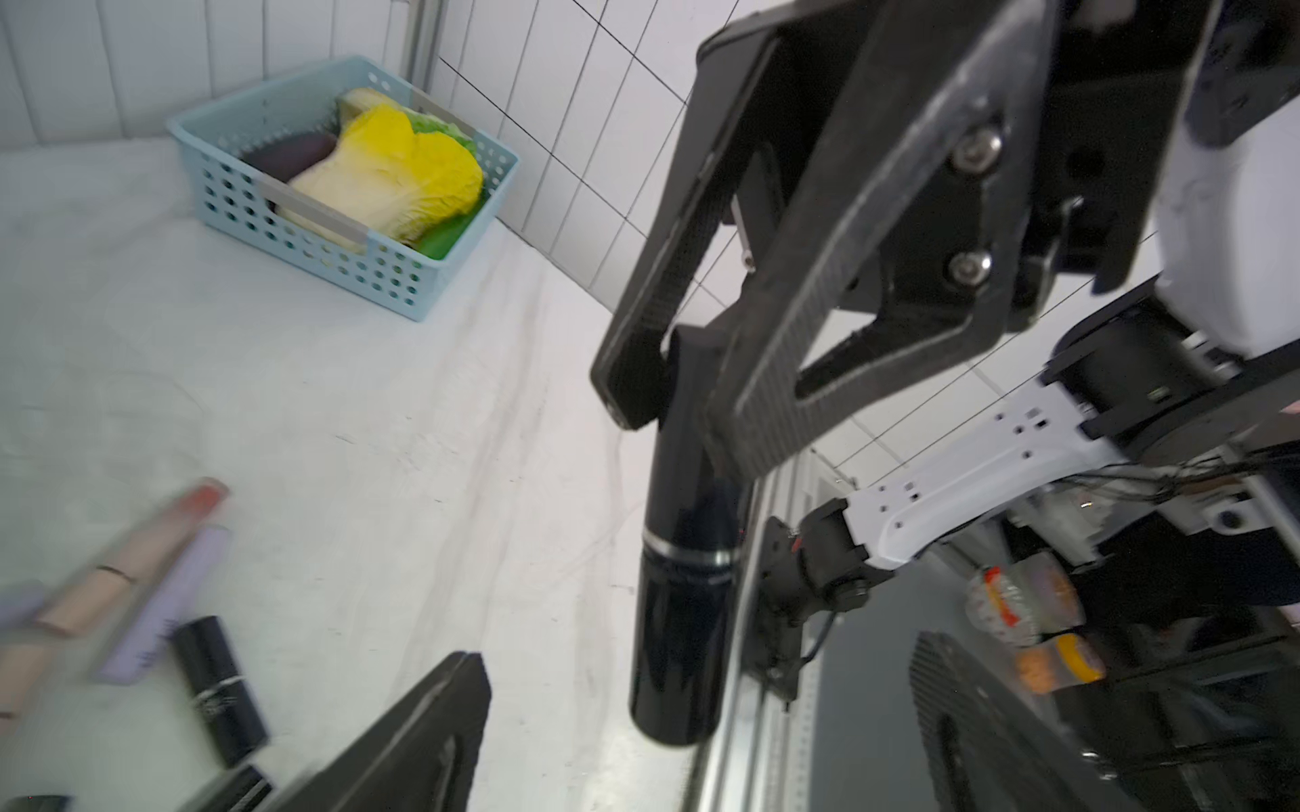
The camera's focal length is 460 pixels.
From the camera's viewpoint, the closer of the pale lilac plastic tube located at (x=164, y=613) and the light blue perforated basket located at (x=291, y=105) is the pale lilac plastic tube.
